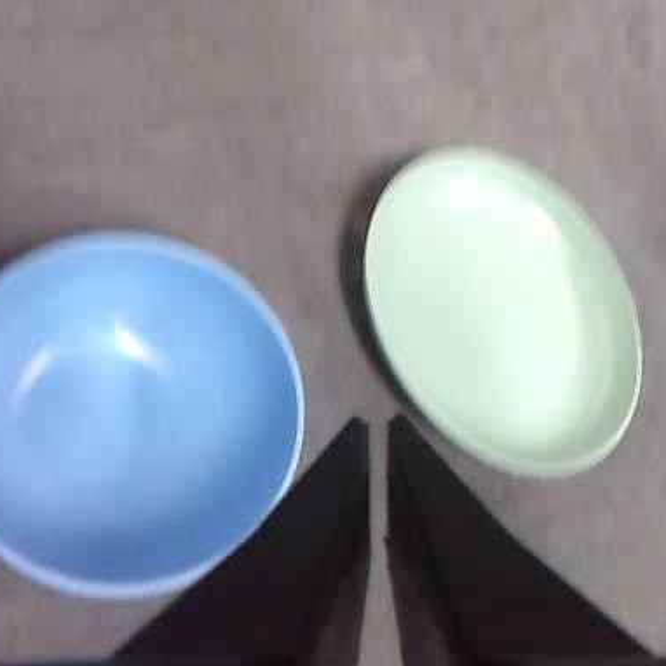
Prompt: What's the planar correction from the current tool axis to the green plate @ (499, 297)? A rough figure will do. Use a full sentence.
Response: The alignment correction needed for the green plate @ (499, 297) in the tool frame is 72 mm to the right and 124 mm down.

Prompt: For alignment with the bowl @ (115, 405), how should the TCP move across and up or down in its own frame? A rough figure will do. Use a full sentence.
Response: Aligning the claw with the bowl @ (115, 405) in the gripper's own frame takes 116 mm to the left and 114 mm down.

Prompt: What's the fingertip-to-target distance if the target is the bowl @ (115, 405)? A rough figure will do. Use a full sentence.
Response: The bowl @ (115, 405) lies roughly 256 mm from the fingertips.

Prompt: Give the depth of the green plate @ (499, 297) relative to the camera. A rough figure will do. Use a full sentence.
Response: From the lens, the green plate @ (499, 297) is about 481 mm away.

